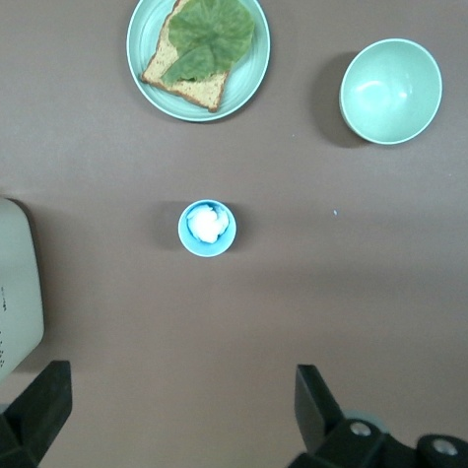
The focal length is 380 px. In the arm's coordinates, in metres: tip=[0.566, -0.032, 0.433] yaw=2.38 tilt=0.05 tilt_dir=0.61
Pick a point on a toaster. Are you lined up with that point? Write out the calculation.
Toaster: at (8, 286)
Where the gripper would land: (203, 246)
Error right in the image ≈ -0.259 m
Error up in the image ≈ -0.040 m
Image right, in the arm's axes = (cos(yaw), sin(yaw)) = (cos(2.38), sin(2.38)) = (-0.724, 0.690)
Image up, in the arm's axes = (-sin(yaw), cos(yaw)) = (-0.690, -0.724)
Move = error right · image right + error up · image up = -0.259 · (-0.724, 0.690) + (-0.040) · (-0.690, -0.724) = (0.215, -0.150) m
New position = tip + move = (0.566, -0.032) + (0.215, -0.150) = (0.781, -0.182) m
Length of the move = √(0.215² + (-0.150)²) = 0.262 m
Lined up (within 0.02 m)? 0.262 ≥ 0.02, so no
